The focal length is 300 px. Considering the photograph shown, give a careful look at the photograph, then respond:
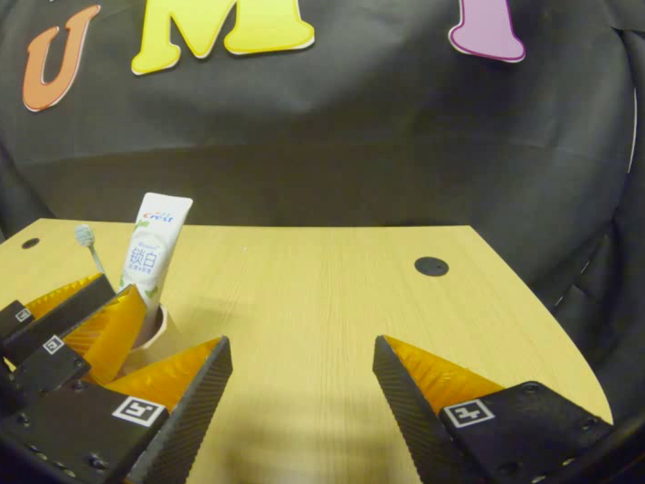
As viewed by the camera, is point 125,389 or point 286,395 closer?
point 125,389

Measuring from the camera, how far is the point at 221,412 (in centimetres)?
19.7

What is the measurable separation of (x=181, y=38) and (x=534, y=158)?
659mm

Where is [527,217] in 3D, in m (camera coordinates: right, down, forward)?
(0.401, -0.043, 0.459)

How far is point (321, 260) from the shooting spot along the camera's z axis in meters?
0.420

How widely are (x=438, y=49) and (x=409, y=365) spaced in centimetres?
44.8

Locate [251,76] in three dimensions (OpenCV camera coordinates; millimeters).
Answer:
(-105, -283, 363)

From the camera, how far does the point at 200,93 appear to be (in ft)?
1.237

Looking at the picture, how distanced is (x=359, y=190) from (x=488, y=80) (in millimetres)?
305

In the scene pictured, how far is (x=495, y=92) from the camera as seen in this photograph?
33.9 centimetres

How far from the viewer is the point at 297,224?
1.693 ft

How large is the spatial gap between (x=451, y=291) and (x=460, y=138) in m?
0.268

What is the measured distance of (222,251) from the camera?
43.8cm

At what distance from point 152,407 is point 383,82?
45.7 centimetres

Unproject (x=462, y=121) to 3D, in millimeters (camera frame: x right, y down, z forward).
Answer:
(224, -207, 380)

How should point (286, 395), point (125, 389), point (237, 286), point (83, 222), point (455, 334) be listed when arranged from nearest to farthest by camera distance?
point (125, 389) < point (286, 395) < point (455, 334) < point (237, 286) < point (83, 222)

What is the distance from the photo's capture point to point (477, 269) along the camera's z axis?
0.387 m

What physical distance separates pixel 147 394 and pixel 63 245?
56.9 centimetres

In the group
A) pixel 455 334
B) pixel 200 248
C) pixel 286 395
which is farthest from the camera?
pixel 200 248

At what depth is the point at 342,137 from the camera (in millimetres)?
414

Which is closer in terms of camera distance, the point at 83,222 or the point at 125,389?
the point at 125,389

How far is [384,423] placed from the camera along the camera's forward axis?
192mm
